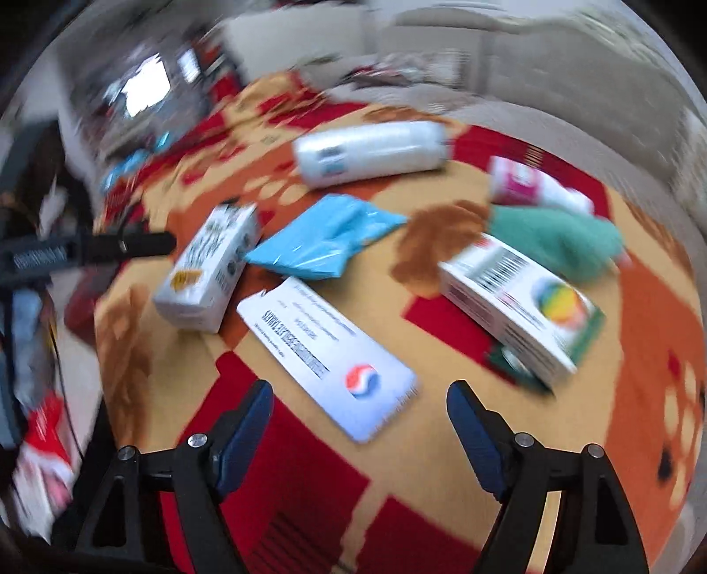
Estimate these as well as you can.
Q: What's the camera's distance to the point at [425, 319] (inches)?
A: Maybe 6.7 in.
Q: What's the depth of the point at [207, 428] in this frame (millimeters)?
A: The camera is 143 mm from the point at [207, 428].
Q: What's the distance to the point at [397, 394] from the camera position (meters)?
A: 0.133 m, roughly.
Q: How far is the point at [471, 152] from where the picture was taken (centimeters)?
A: That's 30.3 cm.
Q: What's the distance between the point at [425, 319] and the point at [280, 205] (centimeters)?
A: roughly 19.6 cm
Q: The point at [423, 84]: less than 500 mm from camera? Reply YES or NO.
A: NO.
